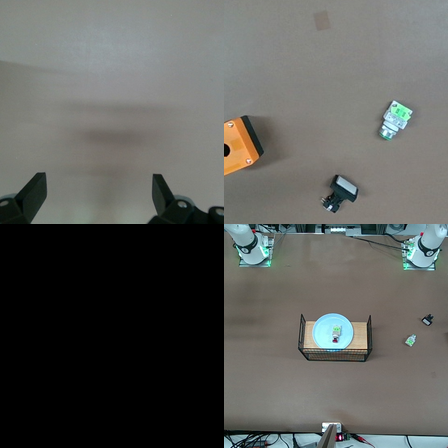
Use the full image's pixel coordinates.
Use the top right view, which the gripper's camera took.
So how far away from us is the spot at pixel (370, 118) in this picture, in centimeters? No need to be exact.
about 55 cm
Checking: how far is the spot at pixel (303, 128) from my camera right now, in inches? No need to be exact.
about 22 in
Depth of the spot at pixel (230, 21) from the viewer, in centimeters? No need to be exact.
about 54 cm
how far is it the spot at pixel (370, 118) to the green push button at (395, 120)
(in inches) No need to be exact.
about 2 in
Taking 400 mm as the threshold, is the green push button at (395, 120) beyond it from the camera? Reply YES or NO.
YES
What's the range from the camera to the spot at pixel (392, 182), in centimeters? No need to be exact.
about 56 cm
